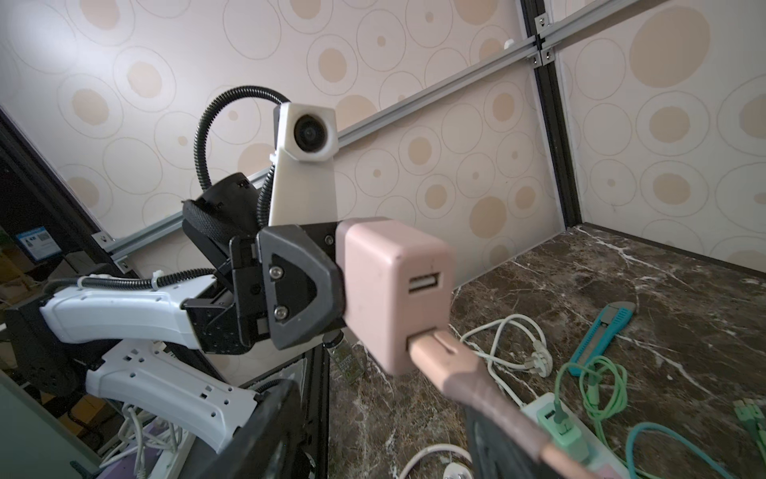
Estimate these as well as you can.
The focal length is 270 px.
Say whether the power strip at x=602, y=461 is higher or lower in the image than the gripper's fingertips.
lower
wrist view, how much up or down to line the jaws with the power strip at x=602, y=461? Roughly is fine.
9 inches down
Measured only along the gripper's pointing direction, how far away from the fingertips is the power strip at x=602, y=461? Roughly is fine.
approx. 3 inches
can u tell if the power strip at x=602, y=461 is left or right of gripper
right
